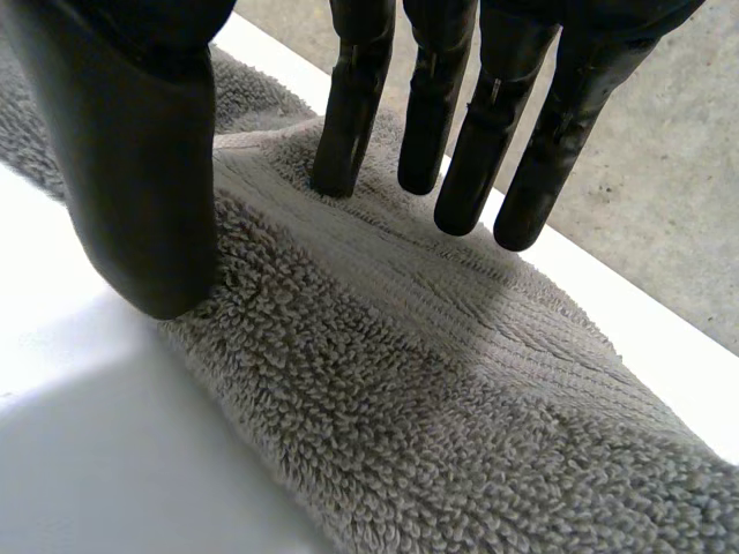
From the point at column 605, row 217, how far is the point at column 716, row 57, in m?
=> Approximately 0.200 meters.
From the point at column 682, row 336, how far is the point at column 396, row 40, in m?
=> Approximately 0.533 meters.
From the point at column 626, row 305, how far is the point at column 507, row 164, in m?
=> Approximately 0.234 meters.
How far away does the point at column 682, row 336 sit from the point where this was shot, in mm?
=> Approximately 509 millimeters.
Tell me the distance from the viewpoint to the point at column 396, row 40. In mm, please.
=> Approximately 653 millimeters.
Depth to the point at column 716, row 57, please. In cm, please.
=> Approximately 49.1 centimeters.
